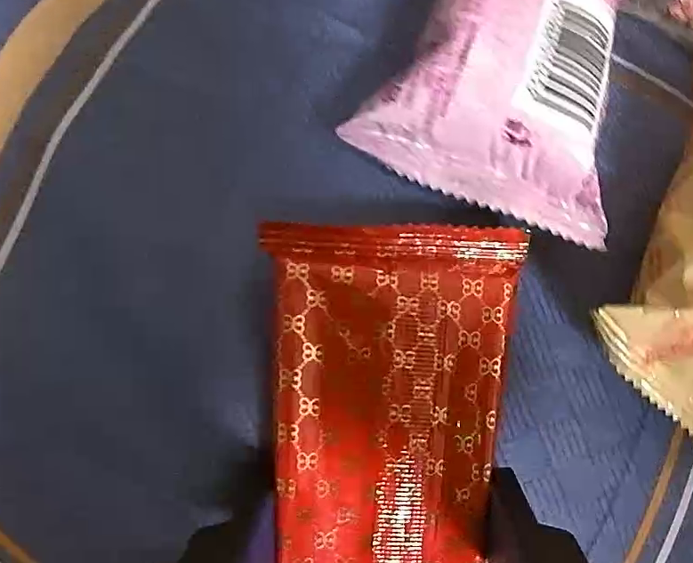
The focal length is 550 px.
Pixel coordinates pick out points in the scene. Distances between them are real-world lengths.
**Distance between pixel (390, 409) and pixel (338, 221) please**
4.9 centimeters

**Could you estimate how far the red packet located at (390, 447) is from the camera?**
10.7 centimeters

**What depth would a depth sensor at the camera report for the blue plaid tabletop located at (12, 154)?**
13.8 centimeters

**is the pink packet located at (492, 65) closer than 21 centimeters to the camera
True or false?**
True

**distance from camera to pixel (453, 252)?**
11.0 centimeters

